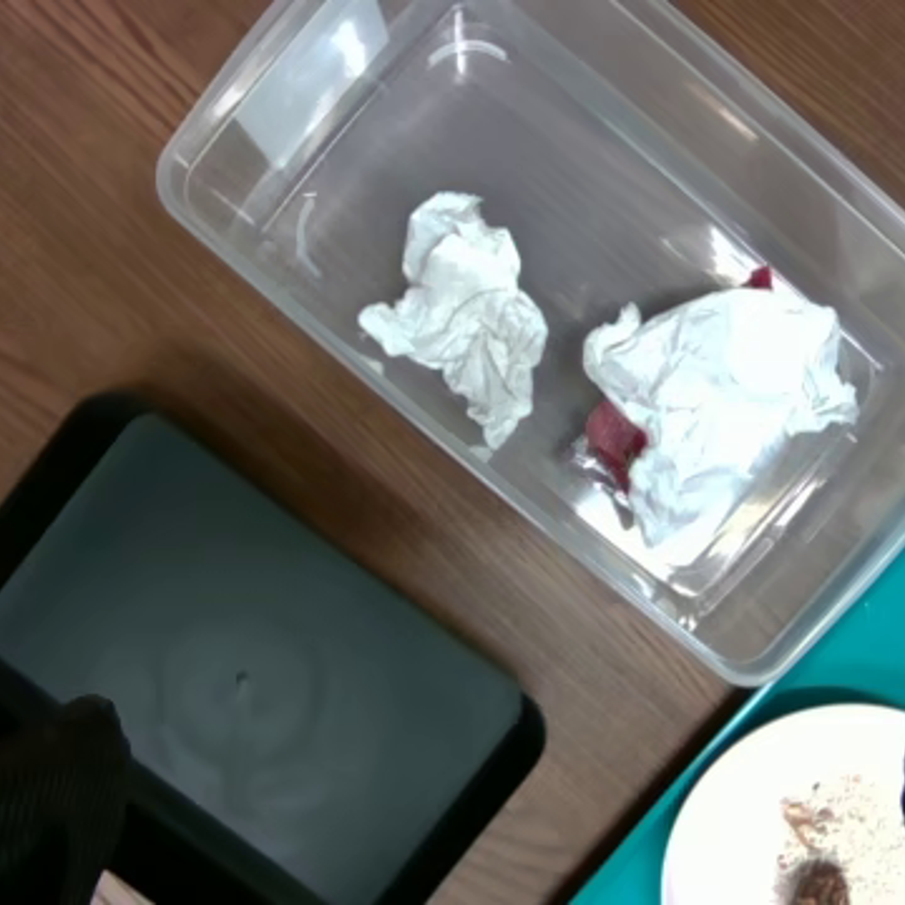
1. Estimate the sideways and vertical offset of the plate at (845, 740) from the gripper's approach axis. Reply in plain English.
Shift 16.6cm to the right and 24.3cm down.
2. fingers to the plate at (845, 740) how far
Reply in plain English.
38.0cm, roughly.
